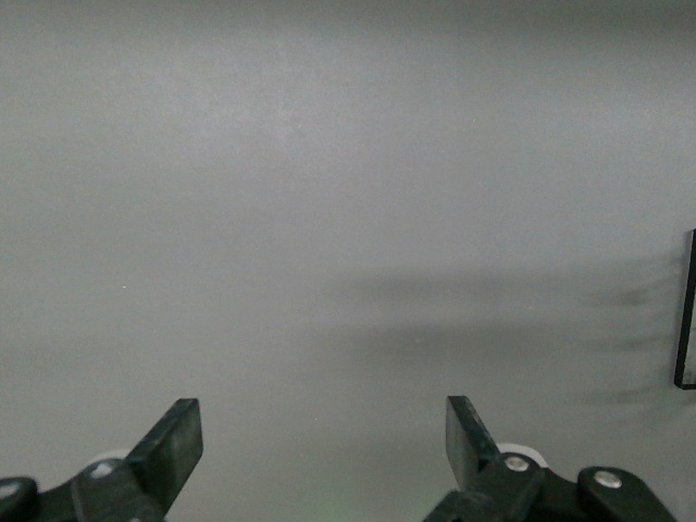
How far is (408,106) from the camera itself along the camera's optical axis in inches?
20.16

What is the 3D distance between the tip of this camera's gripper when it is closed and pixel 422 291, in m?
0.411

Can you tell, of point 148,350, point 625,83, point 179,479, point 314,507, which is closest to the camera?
point 179,479

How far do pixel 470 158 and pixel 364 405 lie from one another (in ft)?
1.187

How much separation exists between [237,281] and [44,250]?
0.254 meters

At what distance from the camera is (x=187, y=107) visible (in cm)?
51.0

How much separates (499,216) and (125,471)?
51.4 centimetres

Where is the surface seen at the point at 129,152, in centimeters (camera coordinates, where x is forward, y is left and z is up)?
(52.1, 27.5, 14.0)

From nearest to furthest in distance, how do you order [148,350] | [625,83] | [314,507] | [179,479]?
[179,479], [625,83], [148,350], [314,507]

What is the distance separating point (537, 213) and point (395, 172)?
192 mm

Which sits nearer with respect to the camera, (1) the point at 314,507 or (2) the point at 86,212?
(2) the point at 86,212

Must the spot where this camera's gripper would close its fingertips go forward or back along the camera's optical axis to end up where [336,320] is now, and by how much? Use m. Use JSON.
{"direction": "forward", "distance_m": 0.403}

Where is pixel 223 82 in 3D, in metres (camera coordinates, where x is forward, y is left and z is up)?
(0.504, 0.154, 0.221)

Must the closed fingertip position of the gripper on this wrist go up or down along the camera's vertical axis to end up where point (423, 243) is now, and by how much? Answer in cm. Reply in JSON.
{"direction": "up", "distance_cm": 9.2}

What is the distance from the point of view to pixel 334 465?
613mm

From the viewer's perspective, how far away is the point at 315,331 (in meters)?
0.570

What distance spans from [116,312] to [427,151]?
0.460 m

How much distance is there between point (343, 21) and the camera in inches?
19.36

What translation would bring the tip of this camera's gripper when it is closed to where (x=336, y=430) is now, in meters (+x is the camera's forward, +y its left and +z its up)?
(0.437, 0.011, -0.173)

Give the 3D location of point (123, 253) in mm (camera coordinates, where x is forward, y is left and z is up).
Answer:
(546, 297, 15)

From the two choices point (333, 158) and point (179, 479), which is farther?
point (333, 158)

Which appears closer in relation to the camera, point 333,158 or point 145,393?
point 333,158

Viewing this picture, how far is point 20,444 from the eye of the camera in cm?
60.1

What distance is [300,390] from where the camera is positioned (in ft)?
1.931

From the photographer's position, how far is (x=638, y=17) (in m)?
0.494

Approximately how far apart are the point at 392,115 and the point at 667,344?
1.608 ft

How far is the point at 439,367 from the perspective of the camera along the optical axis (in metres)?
0.583
